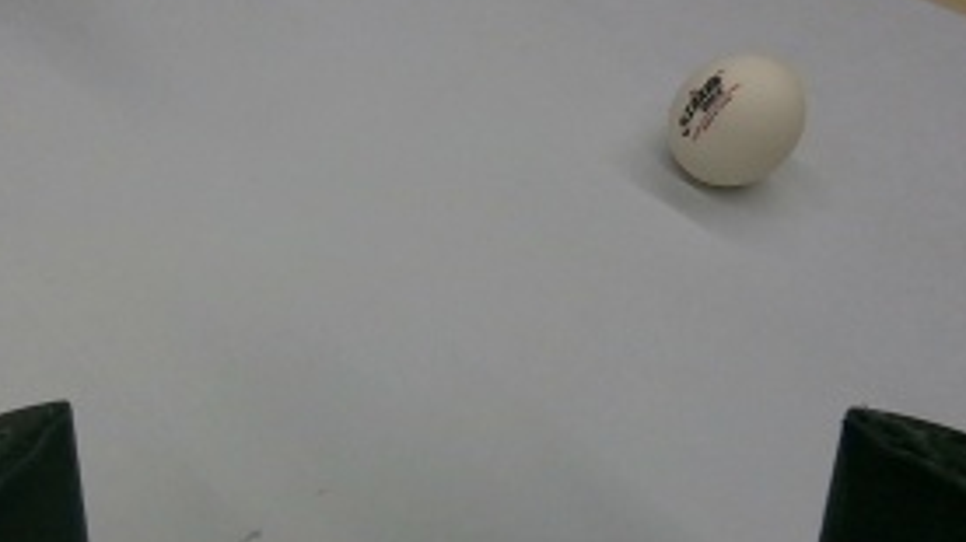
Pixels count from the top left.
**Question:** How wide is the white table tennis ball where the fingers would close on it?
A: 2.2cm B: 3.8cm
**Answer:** B

